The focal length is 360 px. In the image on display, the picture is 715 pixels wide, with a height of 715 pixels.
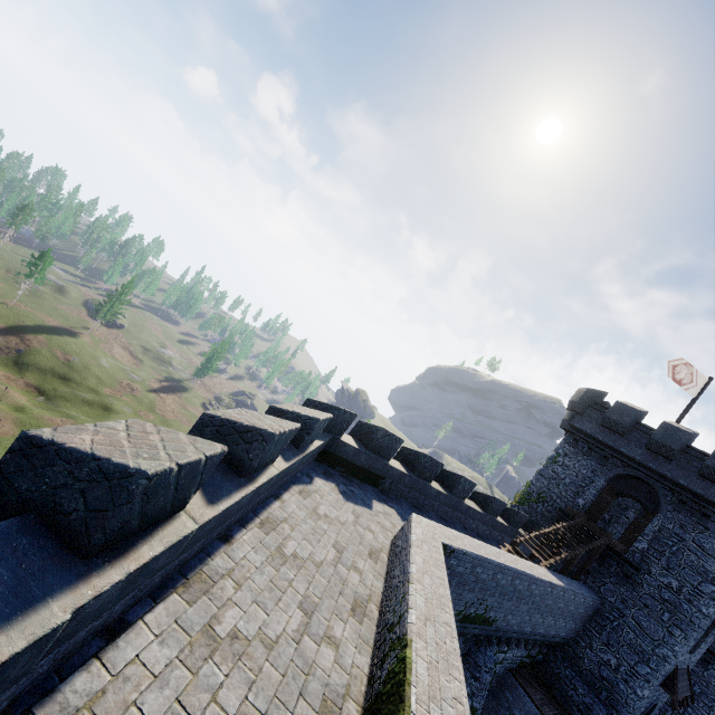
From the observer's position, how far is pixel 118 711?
10.4 feet

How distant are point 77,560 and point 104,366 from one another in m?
79.8

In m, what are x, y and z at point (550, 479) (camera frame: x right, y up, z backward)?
(12.88, -8.18, -23.89)

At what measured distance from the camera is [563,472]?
77.4ft

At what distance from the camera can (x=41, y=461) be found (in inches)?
122

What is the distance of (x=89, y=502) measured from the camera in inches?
118

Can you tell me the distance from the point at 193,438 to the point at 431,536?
300 inches

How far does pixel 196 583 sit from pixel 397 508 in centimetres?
945

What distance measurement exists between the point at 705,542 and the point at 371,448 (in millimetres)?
18382

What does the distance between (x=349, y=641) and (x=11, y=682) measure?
4.62 metres

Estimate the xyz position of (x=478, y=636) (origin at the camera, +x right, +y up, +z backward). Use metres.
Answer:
(4.65, -10.68, -13.70)

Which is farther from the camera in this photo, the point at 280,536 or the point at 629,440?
the point at 629,440

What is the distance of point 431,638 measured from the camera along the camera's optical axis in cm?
540

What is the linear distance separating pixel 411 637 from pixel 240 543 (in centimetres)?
304

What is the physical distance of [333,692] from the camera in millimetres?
4758

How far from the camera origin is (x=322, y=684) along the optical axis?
4738 mm

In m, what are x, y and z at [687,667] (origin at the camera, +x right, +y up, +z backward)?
(19.06, -17.90, -20.64)

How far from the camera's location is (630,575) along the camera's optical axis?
18.8 m

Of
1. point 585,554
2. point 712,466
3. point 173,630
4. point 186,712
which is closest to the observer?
point 186,712

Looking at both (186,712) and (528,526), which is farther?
(528,526)

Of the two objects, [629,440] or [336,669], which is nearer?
[336,669]

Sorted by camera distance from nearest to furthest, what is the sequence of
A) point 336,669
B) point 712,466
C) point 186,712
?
point 186,712 < point 336,669 < point 712,466

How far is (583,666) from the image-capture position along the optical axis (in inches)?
730
